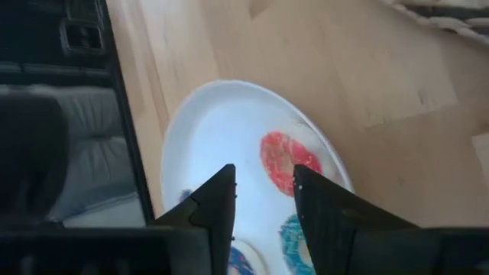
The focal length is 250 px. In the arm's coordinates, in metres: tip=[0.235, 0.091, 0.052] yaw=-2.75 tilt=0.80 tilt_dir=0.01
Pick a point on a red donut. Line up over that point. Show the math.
Red donut: at (283, 162)
Going straight down, the gripper lands at: (321, 161)
Offset right in the image ~ -0.021 m
Offset up in the image ~ -0.002 m
Image right, in the arm's axes = (cos(yaw), sin(yaw)) = (cos(-2.75), sin(-2.75)) = (-0.924, -0.382)
Image up, in the arm's axes = (-sin(yaw), cos(yaw)) = (0.382, -0.924)
Move = offset right * image right + offset up * image up = -0.021 * (-0.924, -0.382) + (-0.002) * (0.382, -0.924) = (0.019, 0.010) m
Target = tip + move = (0.235, 0.091) + (0.019, 0.010) = (0.254, 0.101) m
Distance to move = sqrt(0.019**2 + 0.010**2) = 0.021 m
Lined up already (within 0.02 m)? 0.021 >= 0.02, so no
